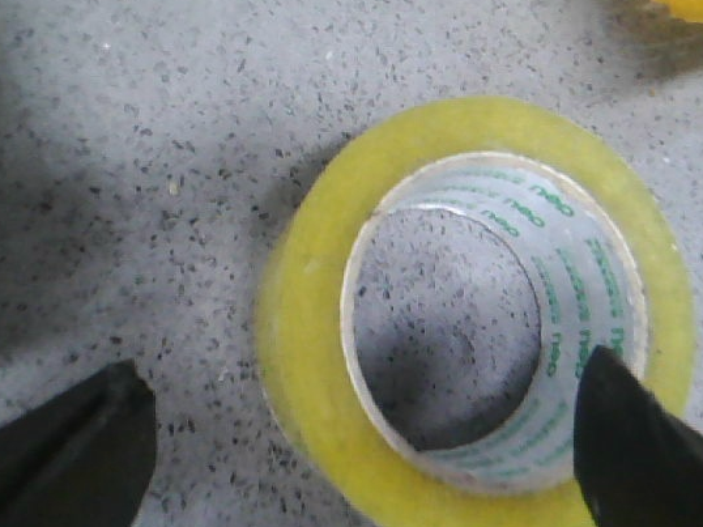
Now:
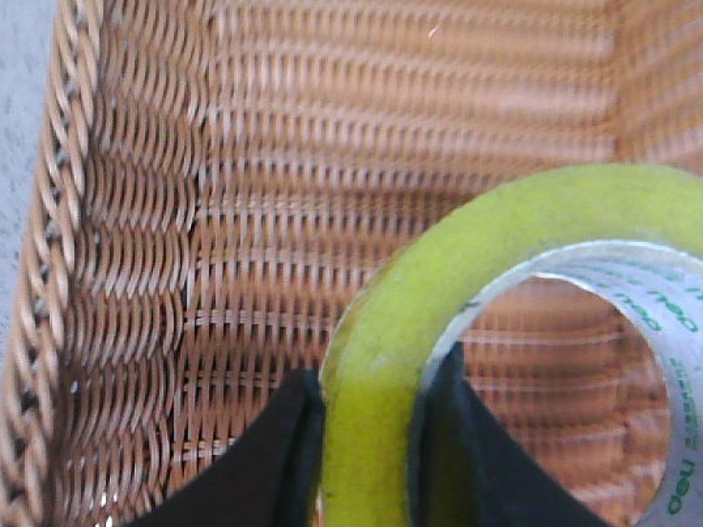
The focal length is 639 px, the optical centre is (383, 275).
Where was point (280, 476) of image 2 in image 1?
on the gripper
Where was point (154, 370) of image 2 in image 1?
out of view
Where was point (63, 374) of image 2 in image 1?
out of view
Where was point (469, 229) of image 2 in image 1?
moved
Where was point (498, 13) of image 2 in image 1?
out of view
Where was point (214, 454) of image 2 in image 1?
out of view
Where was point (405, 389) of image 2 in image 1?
moved
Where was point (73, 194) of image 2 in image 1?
out of view
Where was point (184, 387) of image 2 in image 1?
out of view
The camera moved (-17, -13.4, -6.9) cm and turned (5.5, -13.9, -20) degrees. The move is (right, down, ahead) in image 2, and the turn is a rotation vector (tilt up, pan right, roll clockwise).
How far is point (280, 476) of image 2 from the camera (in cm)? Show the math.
Match in image 1: it moves with the camera, so can't triangulate
Depth ≈ 7.9 cm
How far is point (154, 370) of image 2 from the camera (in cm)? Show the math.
Match in image 1: out of view, so can't triangulate
Depth ≈ 22.9 cm
